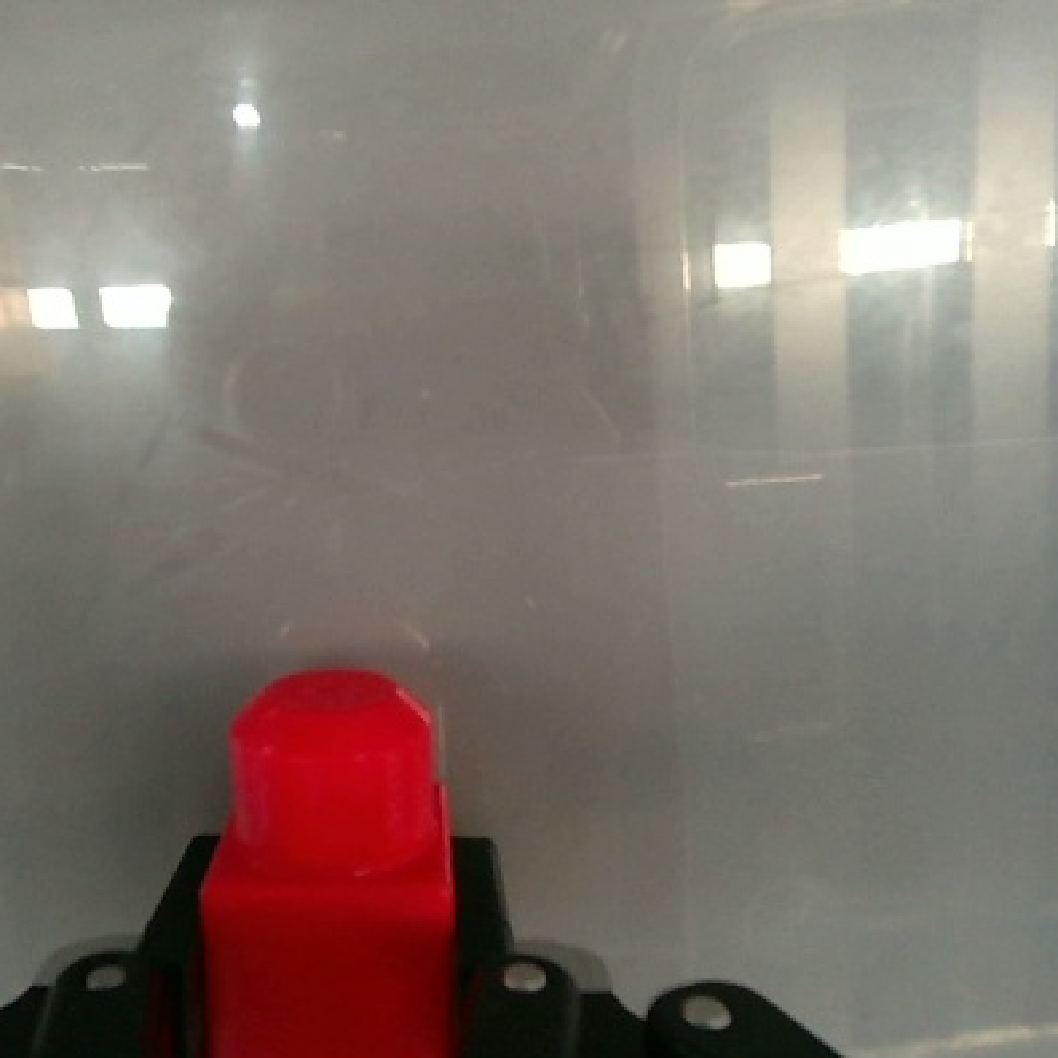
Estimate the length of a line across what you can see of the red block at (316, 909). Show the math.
Actual span ≈ 3.1 cm
Edges: (199, 909), (454, 909)
Span in pixels = 454 - 199 = 255 px
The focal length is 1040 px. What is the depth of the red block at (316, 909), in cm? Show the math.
Depth = focal length × actual span / span in pixels = 1040 × 3.1 / 255 = 12.6 cm
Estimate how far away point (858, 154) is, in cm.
14.1
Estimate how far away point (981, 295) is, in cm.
14.5
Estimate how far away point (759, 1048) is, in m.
0.103
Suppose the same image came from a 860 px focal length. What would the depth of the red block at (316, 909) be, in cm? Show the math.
Depth = focal length × actual span / span in pixels = 860 × 3.1 / 255 = 10.5 cm
